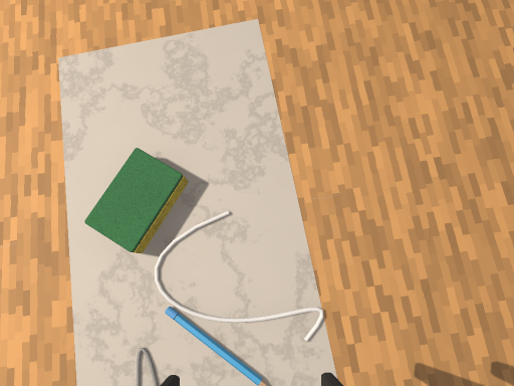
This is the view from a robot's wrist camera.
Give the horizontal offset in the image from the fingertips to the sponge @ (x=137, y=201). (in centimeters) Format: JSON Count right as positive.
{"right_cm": -12.0}

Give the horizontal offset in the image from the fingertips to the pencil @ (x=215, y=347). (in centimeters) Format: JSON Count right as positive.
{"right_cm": -3.5}

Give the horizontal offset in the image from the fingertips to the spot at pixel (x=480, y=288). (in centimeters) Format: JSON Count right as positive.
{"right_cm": 23.9}

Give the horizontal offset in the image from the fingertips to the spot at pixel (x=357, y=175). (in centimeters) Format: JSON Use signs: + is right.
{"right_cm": 12.2}

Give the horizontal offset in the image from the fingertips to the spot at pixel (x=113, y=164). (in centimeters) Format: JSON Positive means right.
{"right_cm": -16.1}

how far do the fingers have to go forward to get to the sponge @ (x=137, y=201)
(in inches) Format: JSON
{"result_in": 8.0}

